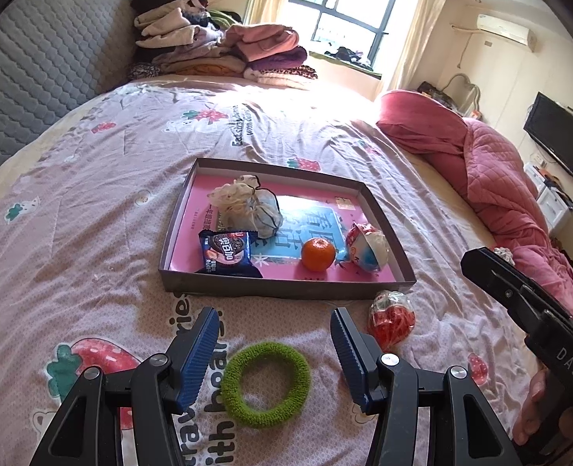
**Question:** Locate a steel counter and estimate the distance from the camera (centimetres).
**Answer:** I can't spot any steel counter.

**Question:** Would you say the spot at <195, 292> sits under 60 centimetres away from the camera? Reply YES or NO.
**Answer:** YES

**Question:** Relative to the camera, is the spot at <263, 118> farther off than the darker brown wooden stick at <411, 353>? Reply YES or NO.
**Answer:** I don't see the darker brown wooden stick anywhere in the frame.

